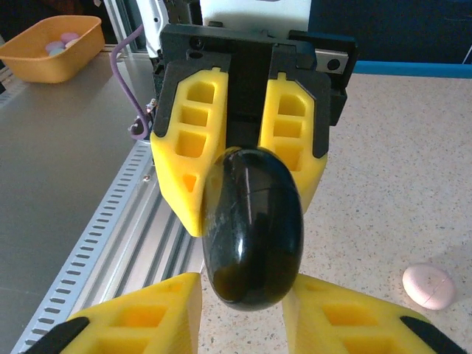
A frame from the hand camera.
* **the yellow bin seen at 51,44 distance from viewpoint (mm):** 747
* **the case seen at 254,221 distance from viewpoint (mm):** 68
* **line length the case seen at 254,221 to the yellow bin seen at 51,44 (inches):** 35.9
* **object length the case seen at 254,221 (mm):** 43
